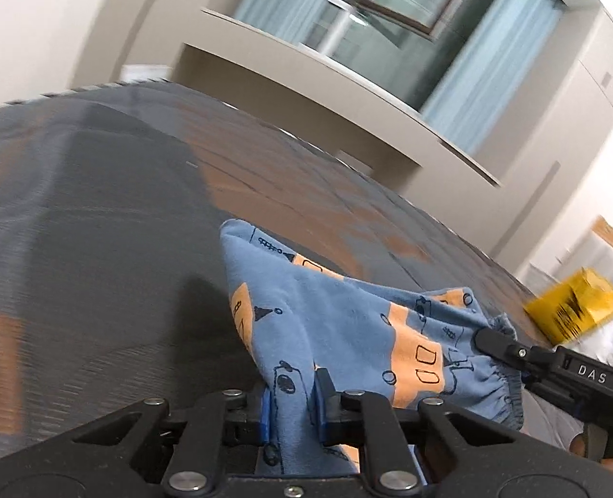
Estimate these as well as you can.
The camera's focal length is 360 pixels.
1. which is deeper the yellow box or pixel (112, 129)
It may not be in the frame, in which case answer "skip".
yellow box
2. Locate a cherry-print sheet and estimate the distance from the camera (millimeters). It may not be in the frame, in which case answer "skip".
skip
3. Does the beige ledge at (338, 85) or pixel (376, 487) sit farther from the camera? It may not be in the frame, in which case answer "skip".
beige ledge at (338, 85)
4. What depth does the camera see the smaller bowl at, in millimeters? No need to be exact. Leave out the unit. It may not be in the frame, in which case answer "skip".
skip
